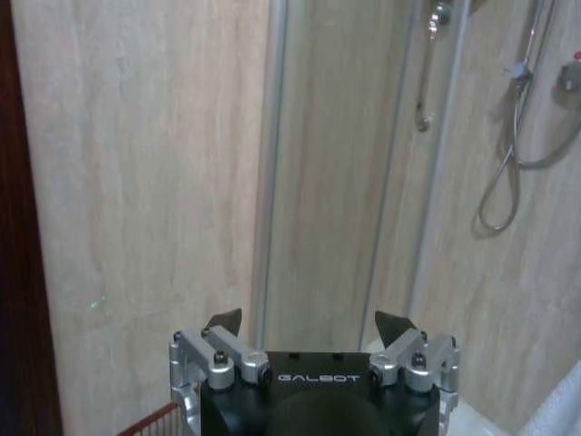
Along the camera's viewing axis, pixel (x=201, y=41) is 0.73 m out.
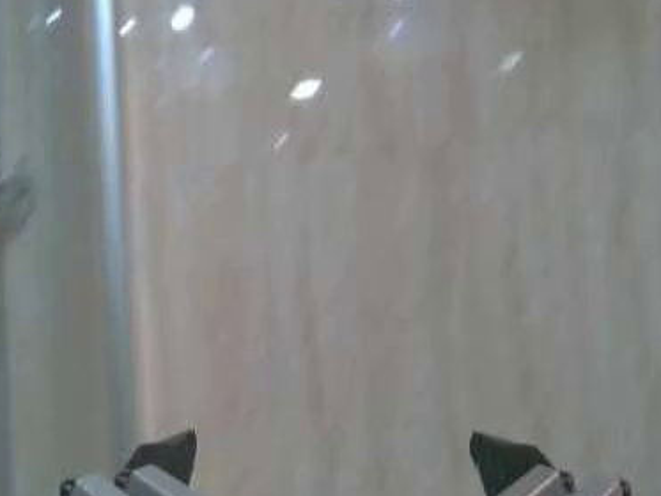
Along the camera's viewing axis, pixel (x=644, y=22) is 0.59 m out.
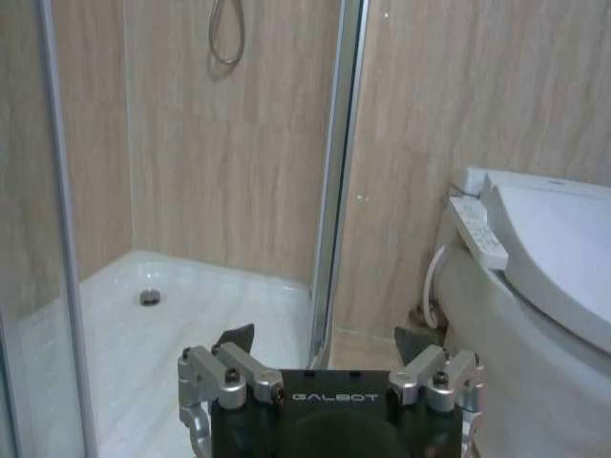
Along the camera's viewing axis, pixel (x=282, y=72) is 1.15 m out.
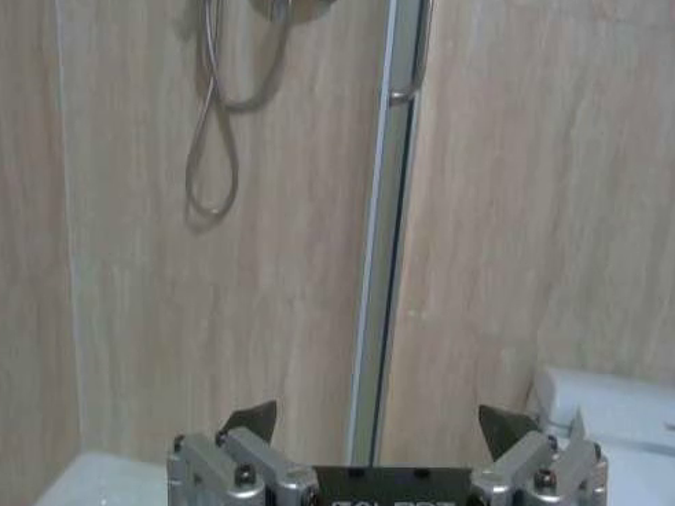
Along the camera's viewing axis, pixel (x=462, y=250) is 1.13 m out.
